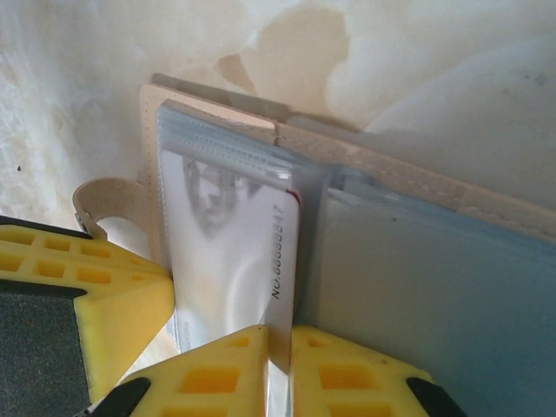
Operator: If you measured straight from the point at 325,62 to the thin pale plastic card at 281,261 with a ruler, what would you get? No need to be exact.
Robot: About 2 inches.
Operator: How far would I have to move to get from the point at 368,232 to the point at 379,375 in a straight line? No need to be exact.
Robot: About 1 inch.
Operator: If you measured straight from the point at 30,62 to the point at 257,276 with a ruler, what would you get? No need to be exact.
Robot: About 7 inches.
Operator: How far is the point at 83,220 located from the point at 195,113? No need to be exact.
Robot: About 3 inches.
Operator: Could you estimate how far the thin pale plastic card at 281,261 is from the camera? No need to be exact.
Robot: About 3 inches.
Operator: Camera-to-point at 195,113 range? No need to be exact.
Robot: About 4 inches.
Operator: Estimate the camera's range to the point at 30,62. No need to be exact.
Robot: About 7 inches.
